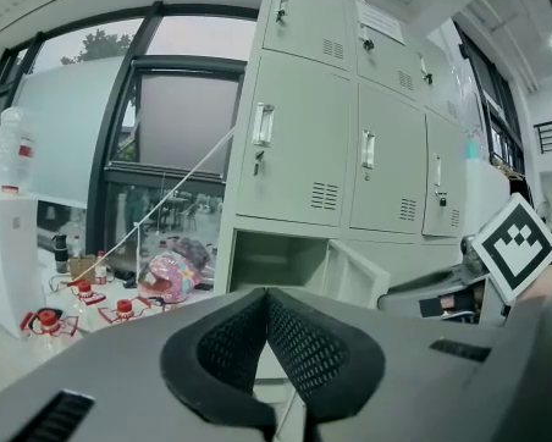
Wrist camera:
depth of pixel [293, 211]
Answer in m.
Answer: Around 0.448 m.
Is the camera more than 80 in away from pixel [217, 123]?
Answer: no
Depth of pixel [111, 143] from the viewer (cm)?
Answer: Roughly 92.9 cm.
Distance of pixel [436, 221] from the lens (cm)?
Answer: Roughly 56.5 cm.
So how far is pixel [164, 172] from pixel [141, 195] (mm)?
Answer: Straight line: 269 mm.
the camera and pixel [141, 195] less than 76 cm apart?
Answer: no
